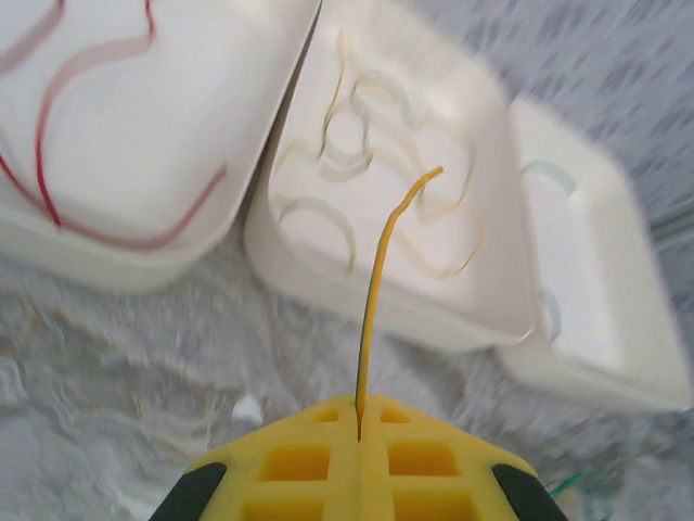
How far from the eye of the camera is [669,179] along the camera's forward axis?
25.55 inches

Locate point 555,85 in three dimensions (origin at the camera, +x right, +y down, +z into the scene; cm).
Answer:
(25.8, -22.3, 53.4)

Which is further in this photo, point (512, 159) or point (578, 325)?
point (578, 325)

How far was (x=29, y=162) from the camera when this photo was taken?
267 millimetres

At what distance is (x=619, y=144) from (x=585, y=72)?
146 mm

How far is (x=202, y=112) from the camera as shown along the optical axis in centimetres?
35.3

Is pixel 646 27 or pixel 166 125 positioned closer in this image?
pixel 166 125

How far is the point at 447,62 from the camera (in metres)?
0.515

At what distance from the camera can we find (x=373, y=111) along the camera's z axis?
0.480 meters

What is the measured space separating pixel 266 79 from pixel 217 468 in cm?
39.9

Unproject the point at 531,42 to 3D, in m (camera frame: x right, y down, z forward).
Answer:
(0.210, -0.254, 0.492)

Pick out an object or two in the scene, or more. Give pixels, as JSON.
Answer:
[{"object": "yellow cable", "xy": [375, 284]}]

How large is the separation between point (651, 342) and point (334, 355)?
42.0 centimetres

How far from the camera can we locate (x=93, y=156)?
0.953 ft

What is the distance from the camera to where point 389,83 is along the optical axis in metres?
0.521

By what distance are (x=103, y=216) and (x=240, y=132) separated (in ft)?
0.436

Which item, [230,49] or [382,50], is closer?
[230,49]

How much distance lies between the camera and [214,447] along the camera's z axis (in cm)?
26.3
